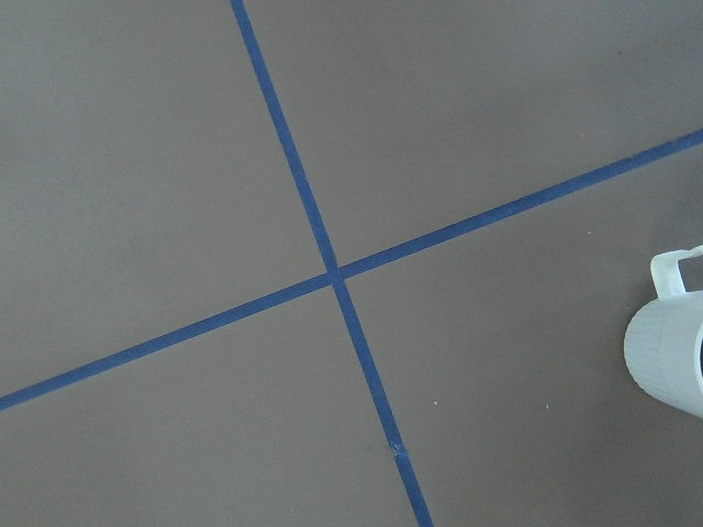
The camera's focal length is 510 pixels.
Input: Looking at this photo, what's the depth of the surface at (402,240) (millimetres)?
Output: 387 mm.
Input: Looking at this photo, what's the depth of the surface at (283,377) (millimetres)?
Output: 386 mm.
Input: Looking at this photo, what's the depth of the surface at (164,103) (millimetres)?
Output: 416 mm.
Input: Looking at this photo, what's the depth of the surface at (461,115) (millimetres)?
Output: 392 mm.
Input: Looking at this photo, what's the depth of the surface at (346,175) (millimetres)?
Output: 395 mm.
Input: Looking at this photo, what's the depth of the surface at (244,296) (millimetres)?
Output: 394 mm.
